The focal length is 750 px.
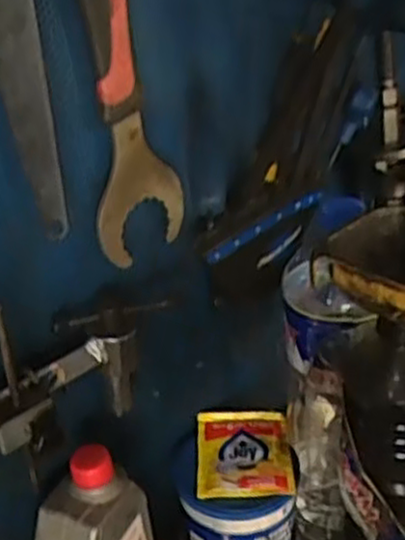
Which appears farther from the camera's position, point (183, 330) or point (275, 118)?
point (183, 330)

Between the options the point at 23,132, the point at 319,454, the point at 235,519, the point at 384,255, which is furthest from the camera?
the point at 319,454

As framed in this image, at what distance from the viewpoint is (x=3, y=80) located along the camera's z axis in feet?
1.415

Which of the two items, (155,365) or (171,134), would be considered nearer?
(171,134)

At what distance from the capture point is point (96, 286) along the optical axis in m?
0.529

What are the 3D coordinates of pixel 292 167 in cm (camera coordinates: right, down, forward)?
(6.9, -7.8, 59.8)

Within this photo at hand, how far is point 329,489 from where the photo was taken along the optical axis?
0.676 metres

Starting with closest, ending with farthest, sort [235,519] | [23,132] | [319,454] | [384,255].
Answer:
[23,132], [384,255], [235,519], [319,454]

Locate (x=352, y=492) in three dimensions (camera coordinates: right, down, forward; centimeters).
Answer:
(10.7, 15.9, 53.5)

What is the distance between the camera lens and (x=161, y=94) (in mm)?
540

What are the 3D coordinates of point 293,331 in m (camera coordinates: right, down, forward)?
(0.068, 0.047, 0.571)

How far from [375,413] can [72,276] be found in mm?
226

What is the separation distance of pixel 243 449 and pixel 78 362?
0.193 m

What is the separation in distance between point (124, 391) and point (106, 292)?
8.1 centimetres

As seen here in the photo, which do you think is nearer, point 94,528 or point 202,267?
point 94,528

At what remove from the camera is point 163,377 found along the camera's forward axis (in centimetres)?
62.8

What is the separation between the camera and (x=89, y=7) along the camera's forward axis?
45.4cm

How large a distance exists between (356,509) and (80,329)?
0.238 metres

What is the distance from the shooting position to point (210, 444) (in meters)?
0.651

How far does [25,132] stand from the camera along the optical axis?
0.448 m

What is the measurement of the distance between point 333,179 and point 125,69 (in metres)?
0.244

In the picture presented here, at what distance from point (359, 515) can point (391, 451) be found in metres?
0.060

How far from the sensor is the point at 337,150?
0.642 meters
